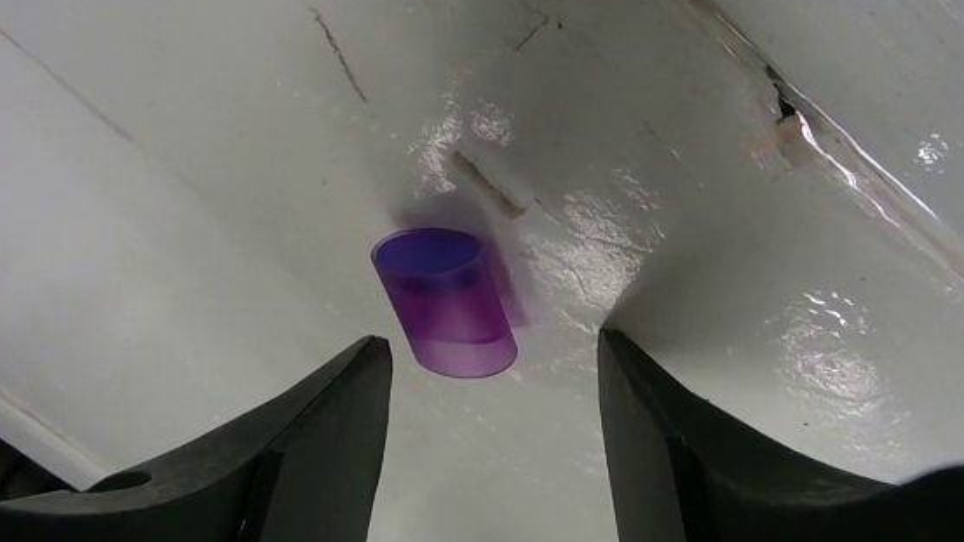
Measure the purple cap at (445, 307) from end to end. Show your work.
True size ≈ 3.8 cm
Opposite edges: (420, 229), (468, 377)
Size in the image = √((468 - 420)² + (377 - 229)²) = 156 px
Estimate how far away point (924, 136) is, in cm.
9.9
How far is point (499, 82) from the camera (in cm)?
12.1
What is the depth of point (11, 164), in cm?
22.1
